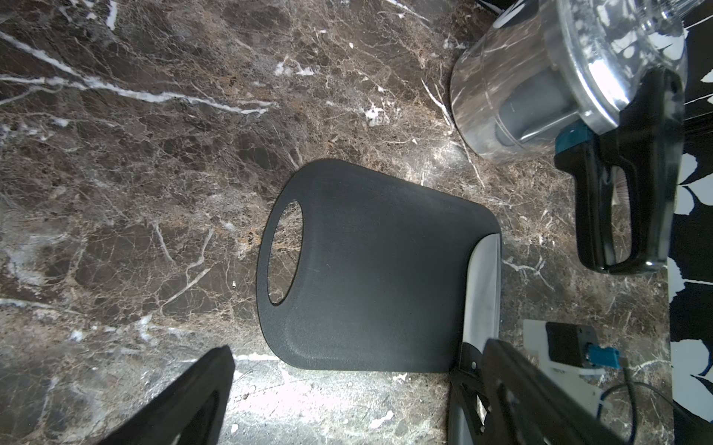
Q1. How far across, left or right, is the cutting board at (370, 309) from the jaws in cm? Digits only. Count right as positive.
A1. +2.0

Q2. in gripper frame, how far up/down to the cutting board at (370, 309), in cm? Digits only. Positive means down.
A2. +12.6

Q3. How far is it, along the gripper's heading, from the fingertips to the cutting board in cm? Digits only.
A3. 14.5

